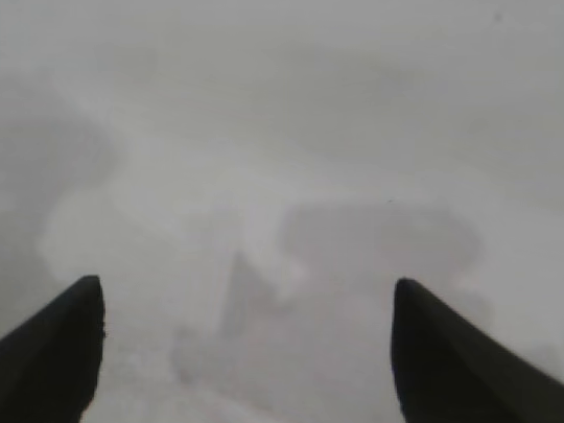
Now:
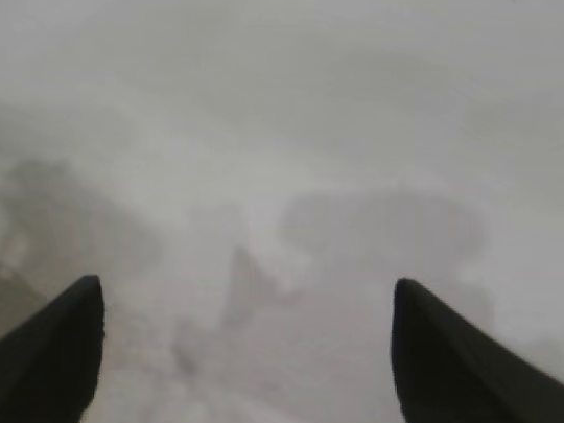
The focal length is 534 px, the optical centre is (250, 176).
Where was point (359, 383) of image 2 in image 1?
[357, 392]
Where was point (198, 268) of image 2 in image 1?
[197, 276]
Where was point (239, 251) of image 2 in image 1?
[237, 259]
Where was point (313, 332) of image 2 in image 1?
[311, 340]
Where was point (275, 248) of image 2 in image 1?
[273, 256]
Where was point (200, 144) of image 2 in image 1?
[198, 153]
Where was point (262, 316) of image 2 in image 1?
[260, 325]
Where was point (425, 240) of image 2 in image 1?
[422, 248]
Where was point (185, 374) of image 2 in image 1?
[183, 382]
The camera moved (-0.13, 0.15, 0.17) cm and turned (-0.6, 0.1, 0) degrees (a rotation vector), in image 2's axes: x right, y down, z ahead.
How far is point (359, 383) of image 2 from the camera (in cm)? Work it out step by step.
Same point in image 1: (357, 392)
Lens distortion: small
Without the rotation = (357, 392) rotated by (0.6, -0.1, 0) degrees = (356, 385)
Disparity in x = 356 - 359 = -3 px, too small to triangulate
Estimated depth ≈ 23.6 cm
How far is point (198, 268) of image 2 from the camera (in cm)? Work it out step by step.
Same point in image 1: (197, 276)
Lens distortion: small
Without the rotation = (197, 276) rotated by (0.6, -0.1, 0) degrees = (196, 270)
Disparity in x = 196 - 198 = -2 px, too small to triangulate
Estimated depth ≈ 26.4 cm
